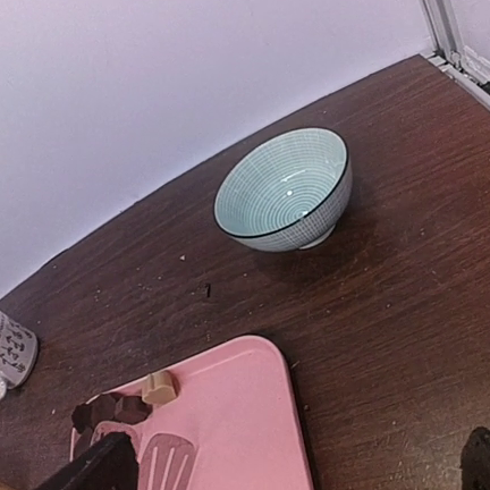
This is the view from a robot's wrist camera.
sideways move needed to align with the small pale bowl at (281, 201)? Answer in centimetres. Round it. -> 1 left
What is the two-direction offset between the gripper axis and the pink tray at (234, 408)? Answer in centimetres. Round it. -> 4 left; 11 down
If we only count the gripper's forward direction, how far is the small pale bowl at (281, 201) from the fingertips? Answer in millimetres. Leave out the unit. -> 242
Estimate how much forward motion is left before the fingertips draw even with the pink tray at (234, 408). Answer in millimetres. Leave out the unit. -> 119
